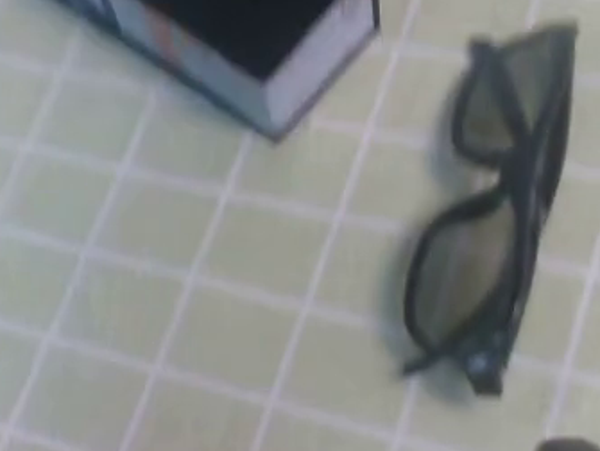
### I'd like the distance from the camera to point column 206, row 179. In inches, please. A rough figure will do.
approx. 18 inches

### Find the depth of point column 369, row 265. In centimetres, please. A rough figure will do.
approx. 42 centimetres

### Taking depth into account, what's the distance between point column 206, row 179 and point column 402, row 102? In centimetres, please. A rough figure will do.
approx. 8 centimetres

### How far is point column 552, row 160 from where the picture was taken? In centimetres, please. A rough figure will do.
approx. 42 centimetres

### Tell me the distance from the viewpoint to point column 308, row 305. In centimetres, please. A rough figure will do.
approx. 42 centimetres

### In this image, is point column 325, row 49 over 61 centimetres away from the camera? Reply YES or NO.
NO

